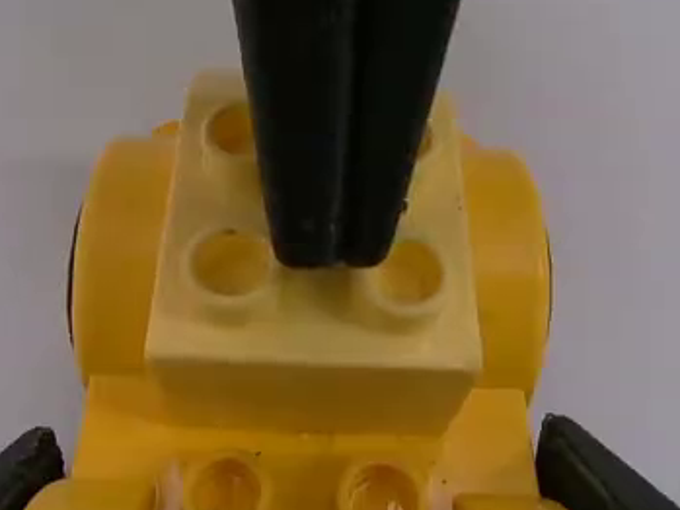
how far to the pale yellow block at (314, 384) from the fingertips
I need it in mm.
23 mm
